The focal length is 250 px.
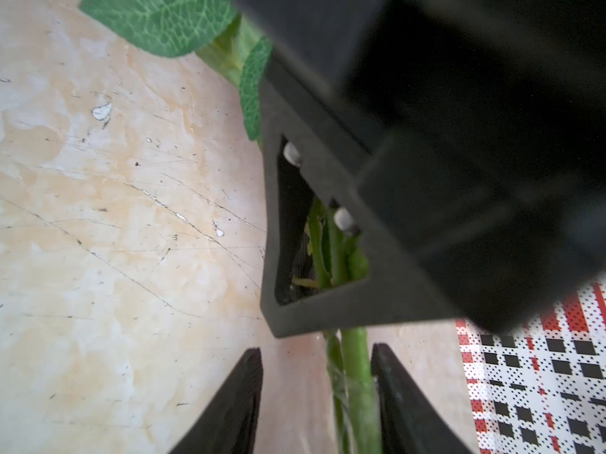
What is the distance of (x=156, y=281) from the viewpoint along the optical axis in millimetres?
198

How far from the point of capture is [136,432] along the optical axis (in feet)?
0.568

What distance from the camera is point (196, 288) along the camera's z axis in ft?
0.702

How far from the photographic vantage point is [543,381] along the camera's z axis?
40.9cm

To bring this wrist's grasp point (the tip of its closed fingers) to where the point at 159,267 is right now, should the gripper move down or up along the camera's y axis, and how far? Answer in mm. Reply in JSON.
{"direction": "up", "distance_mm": 21}

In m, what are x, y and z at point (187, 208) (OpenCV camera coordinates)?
(-0.098, -0.015, 0.223)

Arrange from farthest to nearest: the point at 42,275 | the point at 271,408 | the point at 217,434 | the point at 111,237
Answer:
the point at 271,408, the point at 111,237, the point at 42,275, the point at 217,434

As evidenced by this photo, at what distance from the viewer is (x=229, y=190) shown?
251 millimetres

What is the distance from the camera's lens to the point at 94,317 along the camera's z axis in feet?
0.565

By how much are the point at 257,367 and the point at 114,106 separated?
21.5cm

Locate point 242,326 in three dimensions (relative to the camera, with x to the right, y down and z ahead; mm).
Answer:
(-53, 83, 230)

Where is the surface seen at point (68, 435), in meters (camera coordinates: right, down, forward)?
(-0.135, 0.113, 0.155)

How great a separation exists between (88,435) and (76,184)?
14.7 centimetres

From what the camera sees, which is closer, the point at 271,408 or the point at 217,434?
the point at 217,434

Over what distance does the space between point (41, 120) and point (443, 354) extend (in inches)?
22.31

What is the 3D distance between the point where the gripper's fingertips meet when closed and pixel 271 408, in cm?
17.2

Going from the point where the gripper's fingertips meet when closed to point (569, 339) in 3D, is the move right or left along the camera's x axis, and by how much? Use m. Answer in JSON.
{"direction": "right", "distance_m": 0.420}

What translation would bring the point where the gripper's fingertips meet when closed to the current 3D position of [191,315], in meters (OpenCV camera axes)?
(-0.093, 0.016, 0.112)

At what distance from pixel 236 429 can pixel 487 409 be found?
596 mm

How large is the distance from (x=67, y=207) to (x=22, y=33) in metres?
0.117

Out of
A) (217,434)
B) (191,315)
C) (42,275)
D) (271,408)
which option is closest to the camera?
(217,434)

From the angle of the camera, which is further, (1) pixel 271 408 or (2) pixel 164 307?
(1) pixel 271 408

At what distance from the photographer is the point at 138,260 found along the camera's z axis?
193 mm

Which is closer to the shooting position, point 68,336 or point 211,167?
point 68,336

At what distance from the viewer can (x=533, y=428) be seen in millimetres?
414

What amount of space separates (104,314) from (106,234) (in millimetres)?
51

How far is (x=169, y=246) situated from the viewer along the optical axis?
208mm
